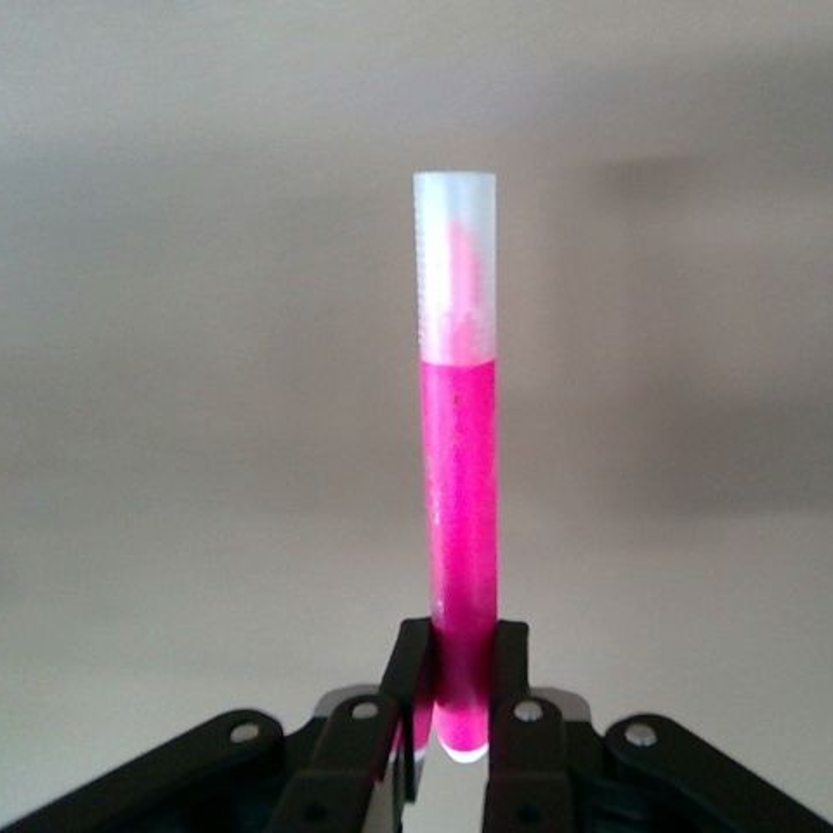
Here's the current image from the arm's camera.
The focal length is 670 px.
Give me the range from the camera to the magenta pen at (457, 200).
12.0 centimeters from the camera.
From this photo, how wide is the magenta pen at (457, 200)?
1.5 centimeters, roughly.
